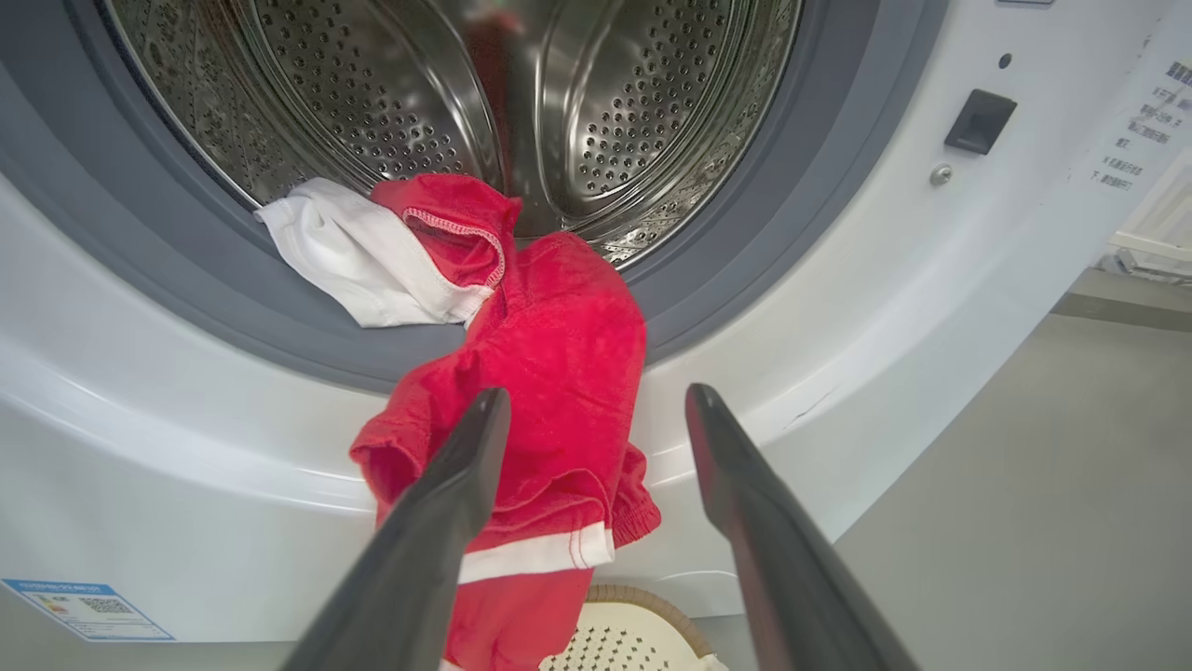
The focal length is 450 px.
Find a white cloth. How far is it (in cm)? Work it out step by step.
Location: (349, 245)
Endpoints: (284, 197), (446, 322)
Size in pixels = √((446 - 284)² + (322 - 197)²) = 205 px
Actual size ≈ 11.2 cm
Depth = focal length × actual size / size in pixels = 450 × 11.2 / 205 = 24.6 cm
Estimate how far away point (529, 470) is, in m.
0.218
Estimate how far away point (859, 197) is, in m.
0.196
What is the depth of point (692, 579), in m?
0.389
